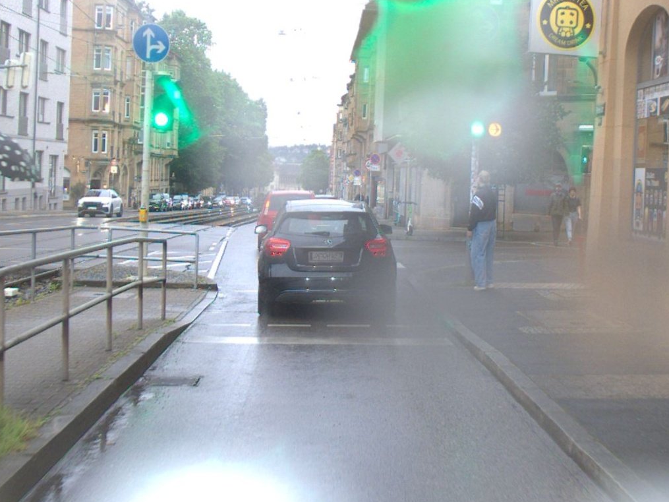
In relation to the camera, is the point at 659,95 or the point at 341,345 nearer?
the point at 341,345

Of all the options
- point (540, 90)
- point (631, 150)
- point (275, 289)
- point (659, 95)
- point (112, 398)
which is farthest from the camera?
point (540, 90)

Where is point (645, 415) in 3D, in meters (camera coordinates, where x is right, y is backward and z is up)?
(2.08, -7.15, -1.05)

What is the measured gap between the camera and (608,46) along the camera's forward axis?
15966 mm

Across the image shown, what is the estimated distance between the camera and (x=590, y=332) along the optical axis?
36.1 feet

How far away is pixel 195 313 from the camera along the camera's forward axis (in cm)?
1358

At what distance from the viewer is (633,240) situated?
1511 centimetres

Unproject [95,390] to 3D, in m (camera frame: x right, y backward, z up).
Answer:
(-1.68, -7.60, -0.94)

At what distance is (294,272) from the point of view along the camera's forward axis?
1289 cm

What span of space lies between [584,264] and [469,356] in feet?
24.7

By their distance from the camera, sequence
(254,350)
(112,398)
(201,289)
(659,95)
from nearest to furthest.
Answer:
(112,398) < (254,350) < (659,95) < (201,289)

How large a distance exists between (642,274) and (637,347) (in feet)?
17.2

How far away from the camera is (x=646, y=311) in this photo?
505 inches

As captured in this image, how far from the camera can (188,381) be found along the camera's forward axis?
8.90 meters

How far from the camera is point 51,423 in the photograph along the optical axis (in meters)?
6.50

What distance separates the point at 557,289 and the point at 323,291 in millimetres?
4457

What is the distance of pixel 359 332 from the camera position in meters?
12.3

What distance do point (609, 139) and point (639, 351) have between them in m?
6.63

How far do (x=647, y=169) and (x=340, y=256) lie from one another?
5.05 meters

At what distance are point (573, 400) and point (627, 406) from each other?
362 millimetres

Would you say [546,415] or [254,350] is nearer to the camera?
[546,415]

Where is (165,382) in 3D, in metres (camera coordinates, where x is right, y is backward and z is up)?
(-1.40, -8.87, -1.03)

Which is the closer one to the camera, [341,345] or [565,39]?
[341,345]
